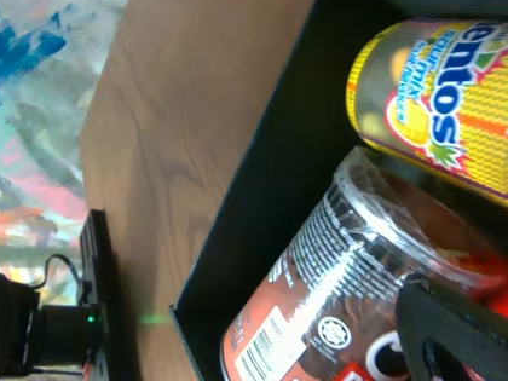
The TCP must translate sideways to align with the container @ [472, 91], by 0.078 m right.
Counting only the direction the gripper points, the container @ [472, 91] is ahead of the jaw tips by 0.040 m.
